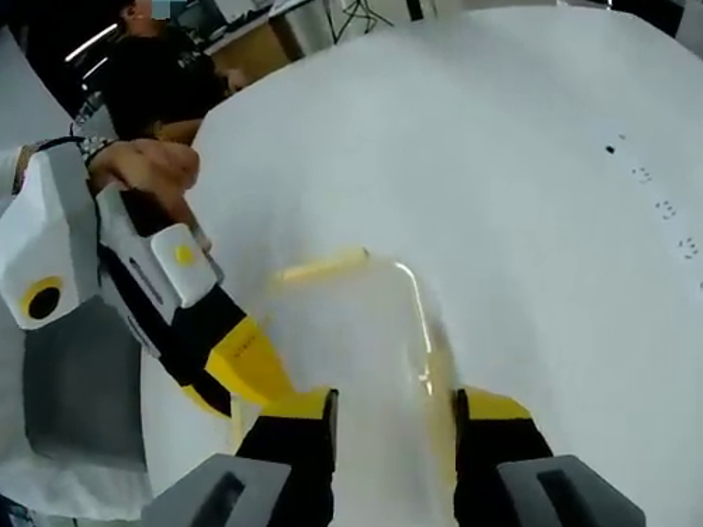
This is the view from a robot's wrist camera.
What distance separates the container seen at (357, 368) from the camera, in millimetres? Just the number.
205
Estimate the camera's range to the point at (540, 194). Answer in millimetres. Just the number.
207
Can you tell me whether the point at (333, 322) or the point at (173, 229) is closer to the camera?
point at (173, 229)
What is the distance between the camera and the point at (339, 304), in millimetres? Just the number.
233
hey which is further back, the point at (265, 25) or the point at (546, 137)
point at (265, 25)
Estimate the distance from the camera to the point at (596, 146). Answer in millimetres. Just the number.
203
